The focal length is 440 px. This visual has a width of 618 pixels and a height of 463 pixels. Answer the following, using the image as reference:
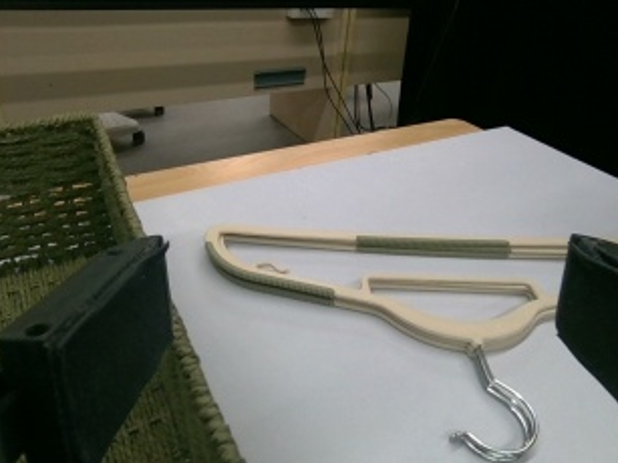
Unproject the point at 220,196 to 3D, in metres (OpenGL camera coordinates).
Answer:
(-0.094, 0.038, -0.470)

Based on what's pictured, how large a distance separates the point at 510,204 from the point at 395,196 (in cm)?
13.6

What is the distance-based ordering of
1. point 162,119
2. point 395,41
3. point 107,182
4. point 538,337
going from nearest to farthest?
point 107,182 → point 538,337 → point 395,41 → point 162,119

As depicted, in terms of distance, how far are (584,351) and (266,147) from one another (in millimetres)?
1943

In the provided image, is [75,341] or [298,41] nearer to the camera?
[75,341]

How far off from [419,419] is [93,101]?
1.398 metres

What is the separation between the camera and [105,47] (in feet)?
4.198

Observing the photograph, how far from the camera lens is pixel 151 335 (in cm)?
8.6

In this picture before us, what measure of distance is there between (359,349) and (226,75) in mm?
1390

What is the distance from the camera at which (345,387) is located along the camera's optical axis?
0.288 m

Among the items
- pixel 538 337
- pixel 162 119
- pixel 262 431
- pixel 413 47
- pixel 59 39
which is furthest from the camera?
pixel 162 119

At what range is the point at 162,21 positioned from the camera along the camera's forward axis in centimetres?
131.6

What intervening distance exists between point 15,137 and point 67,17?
1.125 meters

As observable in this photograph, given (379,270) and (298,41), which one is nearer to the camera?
(379,270)

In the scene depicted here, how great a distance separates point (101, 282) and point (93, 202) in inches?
12.45

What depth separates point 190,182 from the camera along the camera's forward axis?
1.719 feet

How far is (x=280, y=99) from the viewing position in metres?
2.166

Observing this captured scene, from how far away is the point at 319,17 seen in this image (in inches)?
61.19

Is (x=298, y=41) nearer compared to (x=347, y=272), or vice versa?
(x=347, y=272)

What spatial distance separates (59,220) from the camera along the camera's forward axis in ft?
1.144

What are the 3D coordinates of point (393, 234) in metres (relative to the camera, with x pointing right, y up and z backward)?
(0.083, -0.003, -0.429)

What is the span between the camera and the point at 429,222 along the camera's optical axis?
1.506 feet

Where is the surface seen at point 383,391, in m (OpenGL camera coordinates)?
(0.049, -0.106, -0.287)
